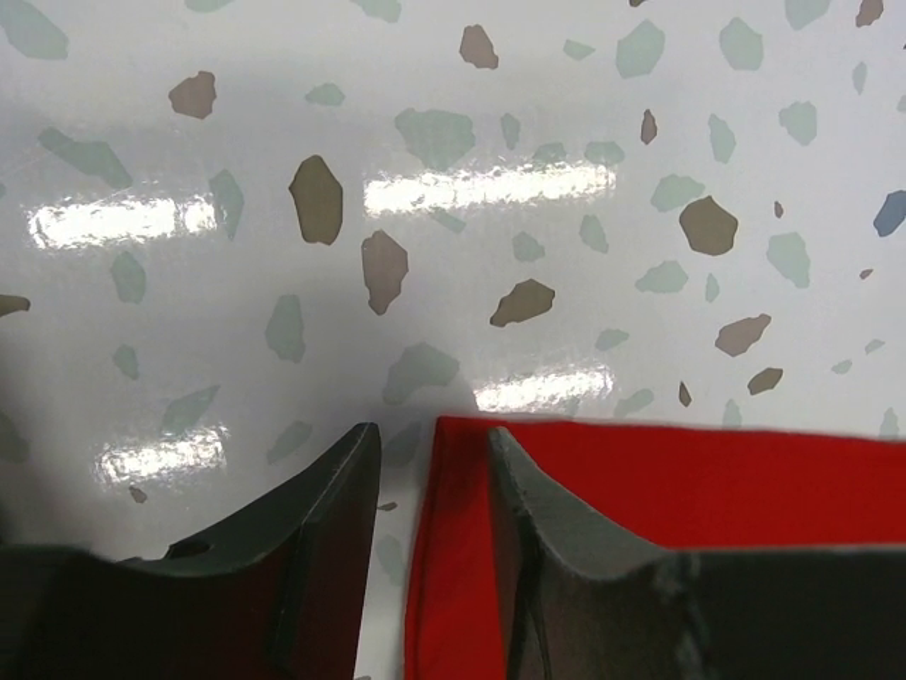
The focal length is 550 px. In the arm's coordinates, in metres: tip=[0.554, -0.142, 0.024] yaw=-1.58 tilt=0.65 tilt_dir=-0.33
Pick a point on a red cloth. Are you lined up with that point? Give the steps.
Red cloth: pixel (684, 488)
Going straight down, the gripper lands at: (426, 425)
Error right in the image ≈ 0.089 m
Error up in the image ≈ -0.031 m
Image right, in the arm's axes = (cos(yaw), sin(yaw)) = (cos(-1.58), sin(-1.58)) = (-0.009, -1.000)
Image up, in the arm's axes = (-sin(yaw), cos(yaw)) = (1.000, -0.009)
Move = error right · image right + error up · image up = 0.089 · (-0.009, -1.000) + (-0.031) · (1.000, -0.009) = (-0.032, -0.089) m
Goal = tip + move = (0.554, -0.142) + (-0.032, -0.089) = (0.522, -0.231) m
Distance to move = √((-0.032)² + (-0.089)²) = 0.095 m
Lined up (within 0.02 m)? 0.095 ≥ 0.02, so no
